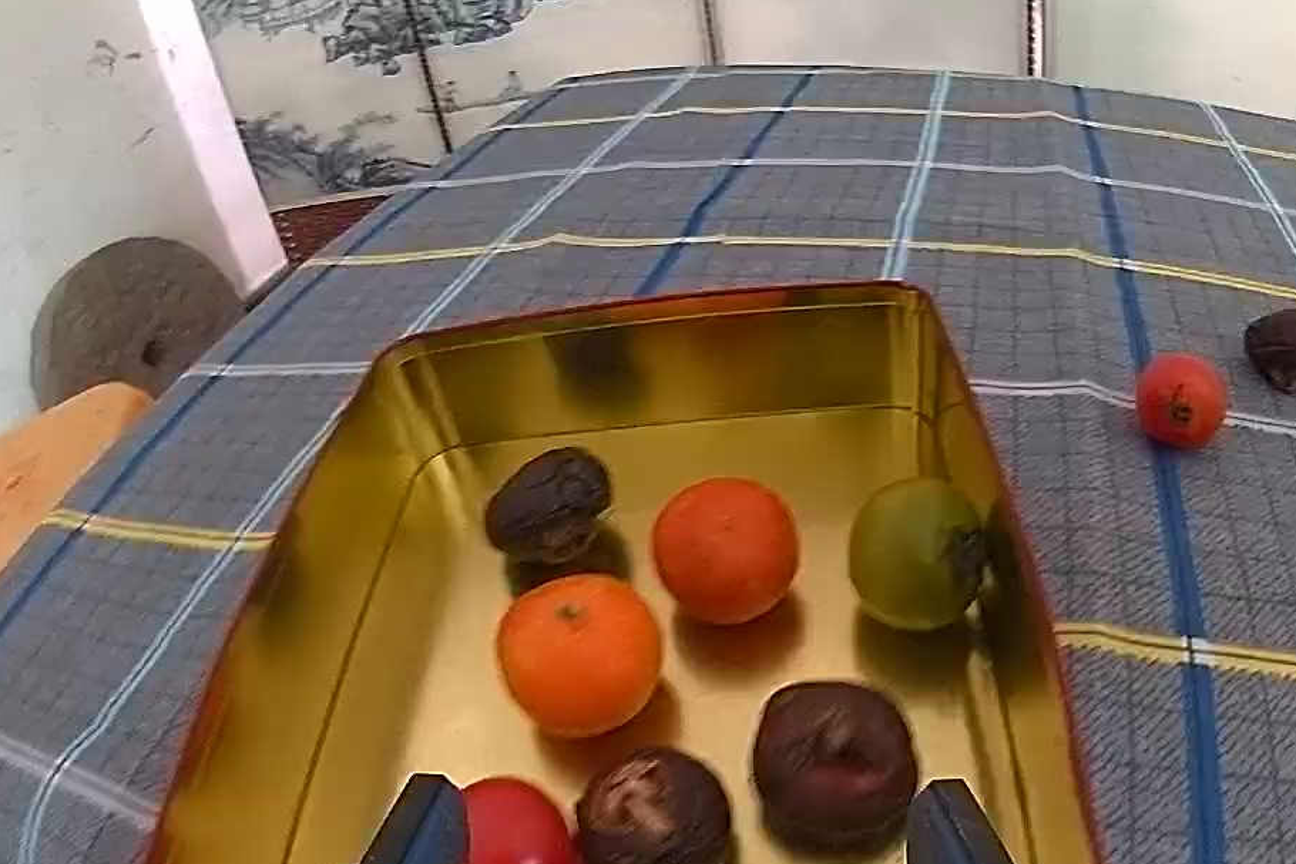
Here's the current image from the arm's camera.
In a frame centered on the dark brown fruit at (x=833, y=757) with image x pointing right, is the x coordinate of the red fruit at (x=517, y=834) negative or positive? Answer: Negative
To crop the red fruit at (x=517, y=834) out of this picture while leaving the dark brown fruit at (x=833, y=757) in, which edge, left or right, should the crop come from? Answer: Left
